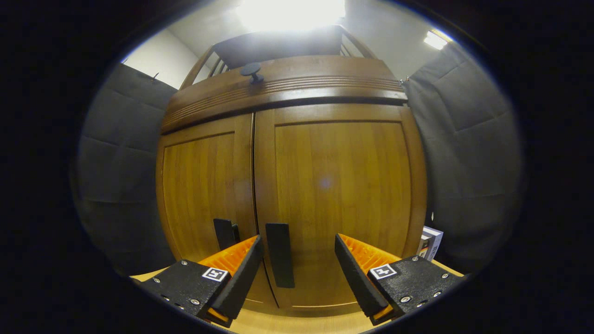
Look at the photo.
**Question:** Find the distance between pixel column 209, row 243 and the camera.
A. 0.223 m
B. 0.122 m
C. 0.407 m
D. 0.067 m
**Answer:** A. 0.223 m

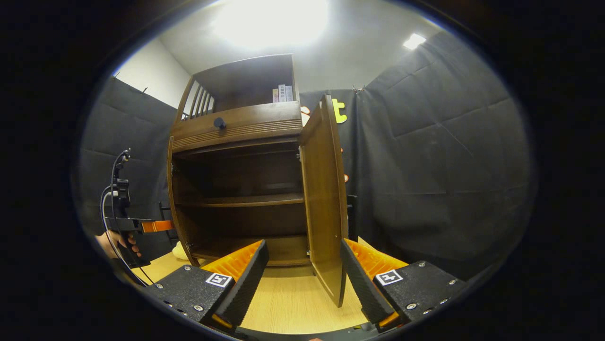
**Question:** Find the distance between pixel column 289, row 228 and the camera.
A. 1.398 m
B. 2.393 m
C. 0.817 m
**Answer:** C. 0.817 m

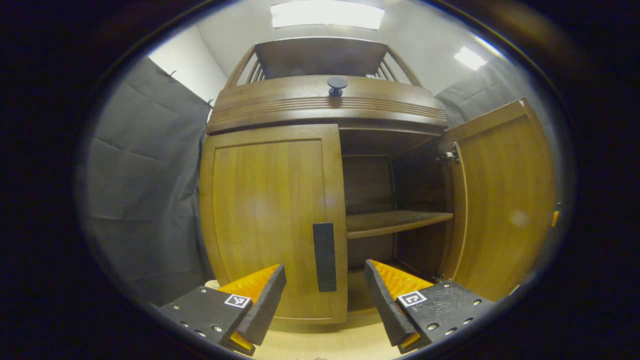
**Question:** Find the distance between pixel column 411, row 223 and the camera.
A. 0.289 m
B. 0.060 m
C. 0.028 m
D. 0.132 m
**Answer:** A. 0.289 m

